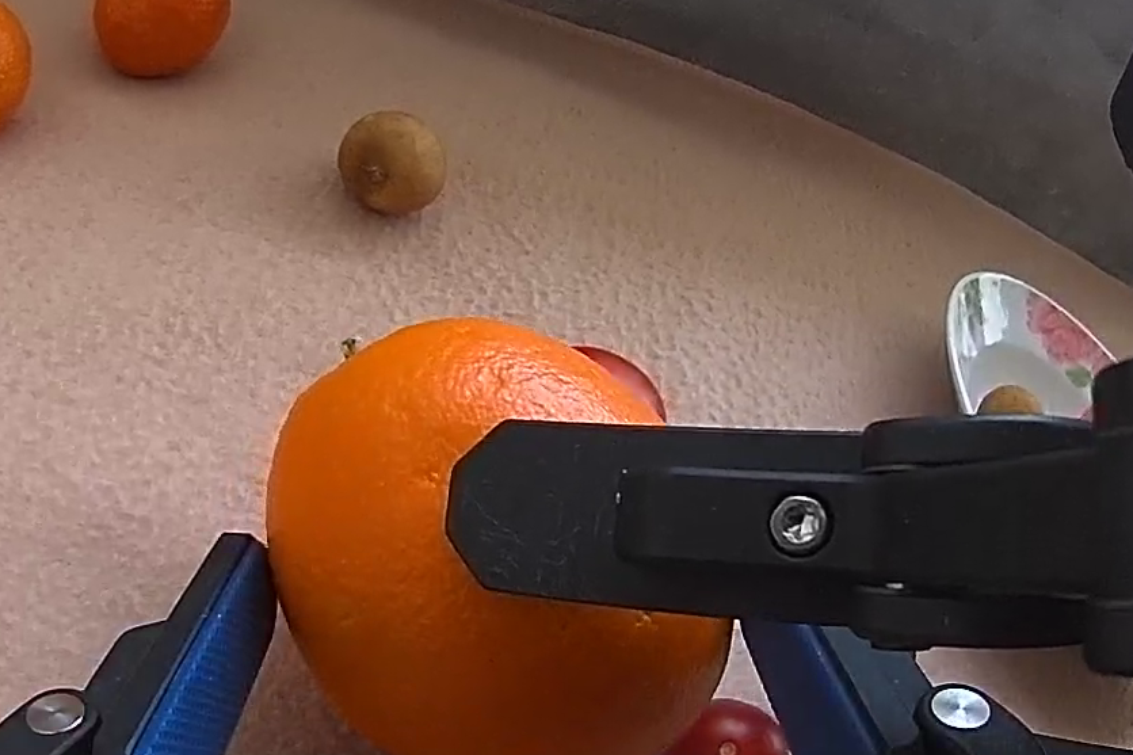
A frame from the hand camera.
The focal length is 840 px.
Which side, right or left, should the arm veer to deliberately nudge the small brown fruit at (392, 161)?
left
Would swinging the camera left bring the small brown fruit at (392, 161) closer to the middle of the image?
yes
